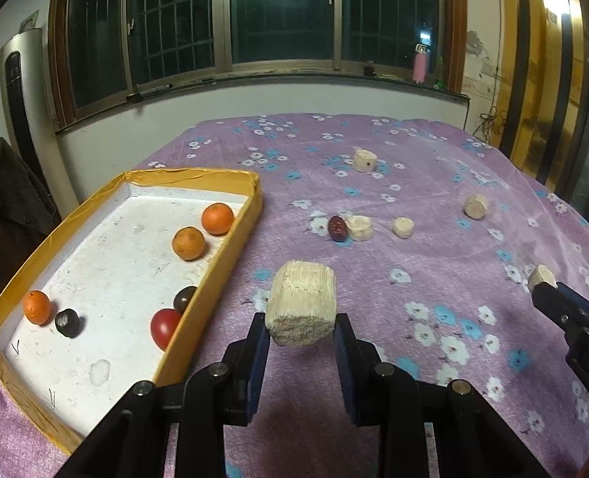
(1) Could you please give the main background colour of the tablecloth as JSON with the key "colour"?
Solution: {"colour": "purple"}
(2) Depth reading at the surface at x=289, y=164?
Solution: 40.3 cm
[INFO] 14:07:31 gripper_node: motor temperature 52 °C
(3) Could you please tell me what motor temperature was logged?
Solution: 52 °C
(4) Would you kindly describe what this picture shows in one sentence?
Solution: A black gripper holds a pale chunk above a table with a floral cloth, where more pale pieces are scattered beside a tray of small round items.
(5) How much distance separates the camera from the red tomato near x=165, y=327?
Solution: 14.5 cm
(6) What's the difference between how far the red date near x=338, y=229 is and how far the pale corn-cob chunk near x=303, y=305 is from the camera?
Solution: 14.0 cm
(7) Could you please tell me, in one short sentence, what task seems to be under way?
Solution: The gripper seems to be picking up small objects from the table, perhaps to sort them into the tray.
